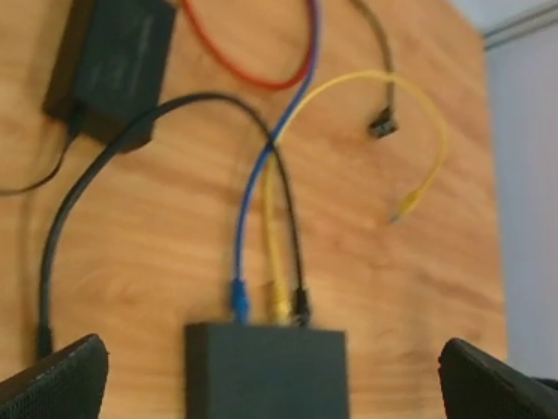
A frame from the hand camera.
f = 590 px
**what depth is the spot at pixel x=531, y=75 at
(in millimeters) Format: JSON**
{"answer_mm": 962}

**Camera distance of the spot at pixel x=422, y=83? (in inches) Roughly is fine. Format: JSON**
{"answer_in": 30}

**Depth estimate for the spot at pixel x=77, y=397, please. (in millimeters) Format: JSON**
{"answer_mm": 121}

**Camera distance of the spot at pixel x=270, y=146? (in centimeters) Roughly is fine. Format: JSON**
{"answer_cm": 47}

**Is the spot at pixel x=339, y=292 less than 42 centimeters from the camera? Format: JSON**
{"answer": false}

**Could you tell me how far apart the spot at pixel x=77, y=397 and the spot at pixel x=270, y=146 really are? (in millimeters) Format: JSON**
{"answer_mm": 360}

